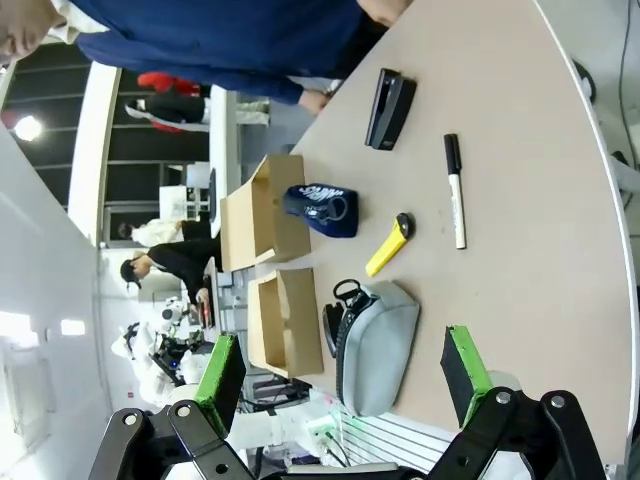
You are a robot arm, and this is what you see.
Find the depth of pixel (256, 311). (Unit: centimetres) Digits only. 97.4
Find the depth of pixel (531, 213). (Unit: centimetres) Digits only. 31.3
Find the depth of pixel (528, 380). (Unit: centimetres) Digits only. 31.2
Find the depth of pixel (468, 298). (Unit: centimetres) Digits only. 39.8
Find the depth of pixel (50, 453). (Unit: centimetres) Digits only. 228.0
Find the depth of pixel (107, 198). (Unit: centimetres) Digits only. 563.8
